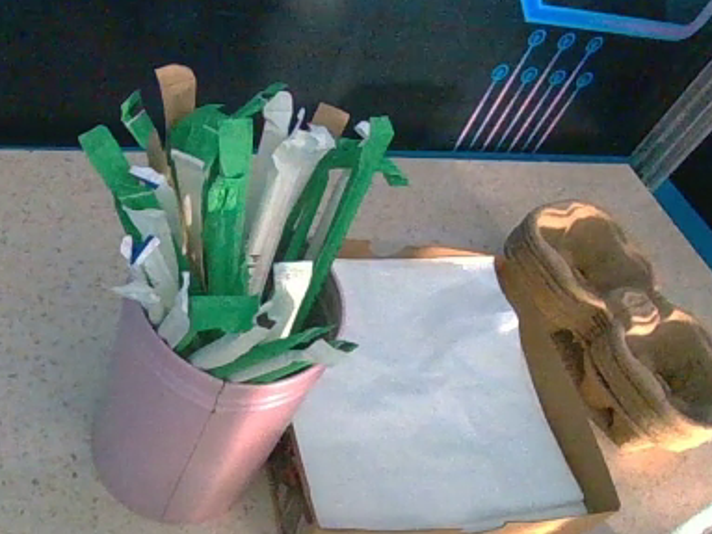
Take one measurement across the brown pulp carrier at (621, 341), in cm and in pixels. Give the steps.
Physical size ≈ 20.6 cm
Endpoints: (520, 223), (706, 439)
Size in the image = √((706 - 520)² + (439 - 223)²) = 285 px
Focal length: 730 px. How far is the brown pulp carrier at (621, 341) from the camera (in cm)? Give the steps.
Distance from the camera = focal length · physical size / size in the image = 730 · 20.6 / 285 = 52.8 cm
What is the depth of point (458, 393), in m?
0.501
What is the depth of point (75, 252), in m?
0.521
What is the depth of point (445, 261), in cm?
55.2
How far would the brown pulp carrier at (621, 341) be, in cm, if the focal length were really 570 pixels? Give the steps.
Distance from the camera = focal length · physical size / size in the image = 570 · 20.6 / 285 = 41.2 cm
